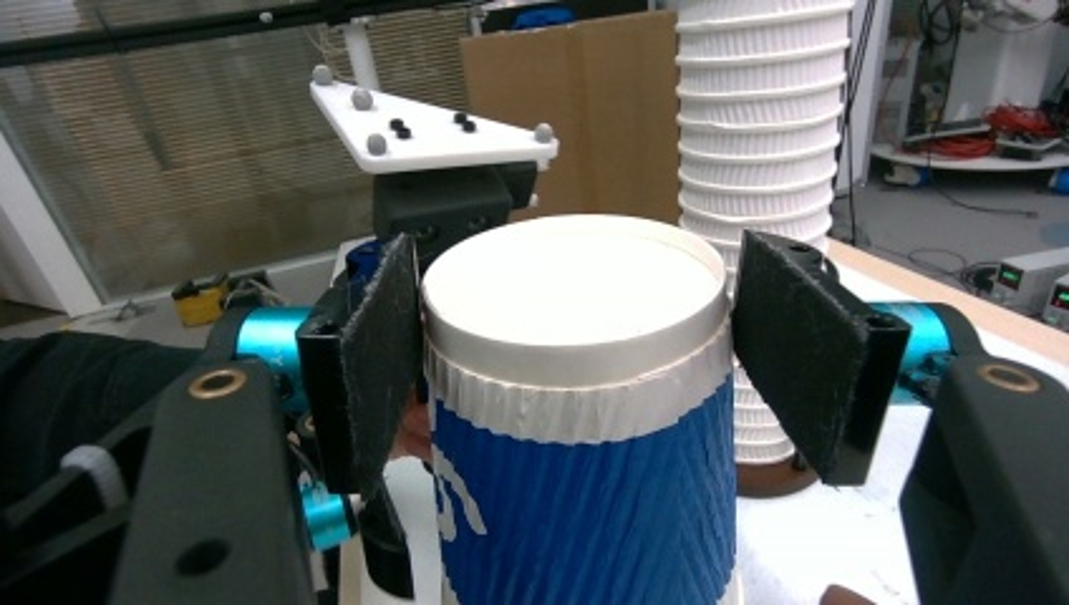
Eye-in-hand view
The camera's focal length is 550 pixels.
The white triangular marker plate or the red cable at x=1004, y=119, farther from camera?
I think the red cable.

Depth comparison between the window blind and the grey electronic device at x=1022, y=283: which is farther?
Farther: the window blind

